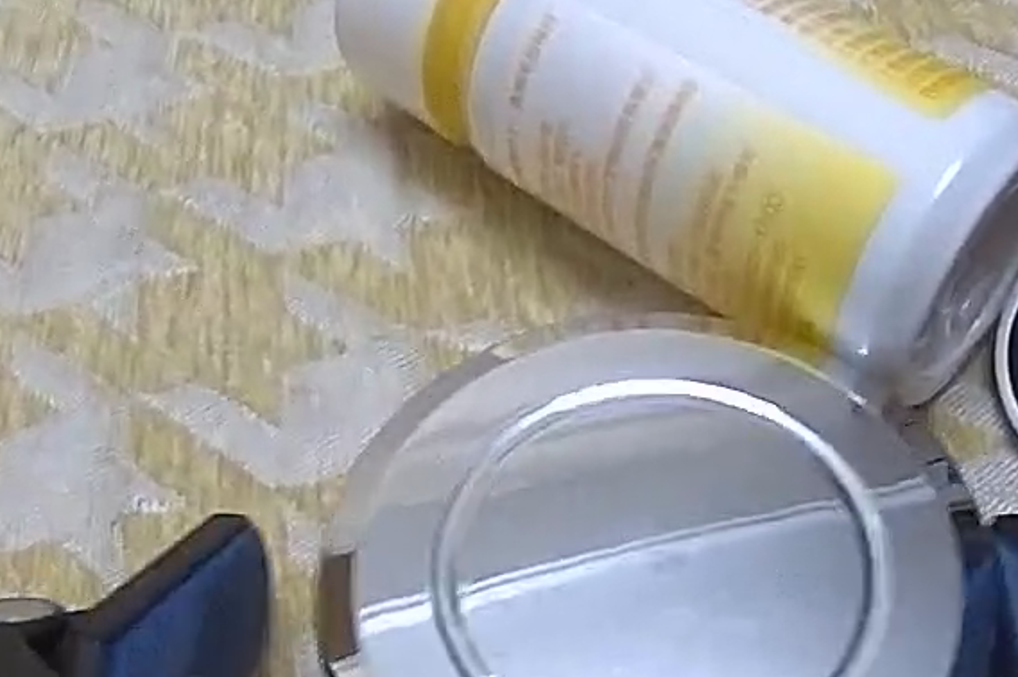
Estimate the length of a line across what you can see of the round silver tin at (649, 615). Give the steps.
Physical size: about 7.0 cm
Edges: (321, 615), (999, 615)
Apparent size = 999 - 321 = 678 px
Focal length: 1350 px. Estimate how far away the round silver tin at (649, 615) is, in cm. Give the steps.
Depth = focal length * physical size / apparent size = 1350 * 7.0 / 678 = 13.9 cm
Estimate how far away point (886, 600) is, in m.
0.130
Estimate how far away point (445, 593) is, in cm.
13.3
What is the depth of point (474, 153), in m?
0.204
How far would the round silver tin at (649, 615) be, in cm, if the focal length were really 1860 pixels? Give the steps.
Depth = focal length * physical size / apparent size = 1860 * 7.0 / 678 = 19.2 cm
